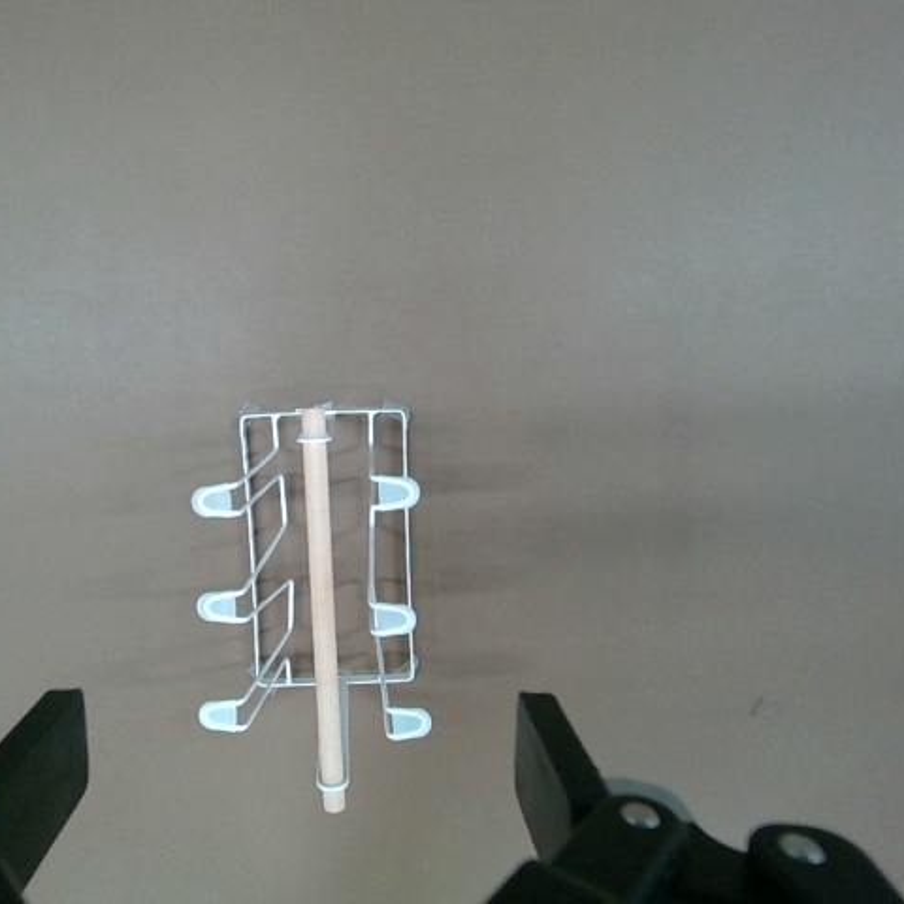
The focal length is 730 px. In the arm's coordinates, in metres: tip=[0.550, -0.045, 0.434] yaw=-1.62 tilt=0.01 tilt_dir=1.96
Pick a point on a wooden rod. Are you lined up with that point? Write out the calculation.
Wooden rod: pixel (313, 422)
Going straight down, the gripper lands at: (339, 487)
Gap right in the image: about -0.010 m
Gap up in the image: about 0.061 m
Image right, in the arm's axes = (cos(yaw), sin(yaw)) = (cos(-1.62), sin(-1.62)) = (-0.049, -0.999)
Image up, in the arm's axes = (-sin(yaw), cos(yaw)) = (0.999, -0.049)
Move = gap right * image right + gap up * image up = -0.010 * (-0.049, -0.999) + 0.061 * (0.999, -0.049) = (0.061, 0.007) m
Goal = tip + move = (0.550, -0.045) + (0.061, 0.007) = (0.611, -0.038) m
Distance to move = sqrt(0.061^2 + 0.007^2) = 0.061 m
Lined up (within 0.02 m)? 0.061 >= 0.02, so no
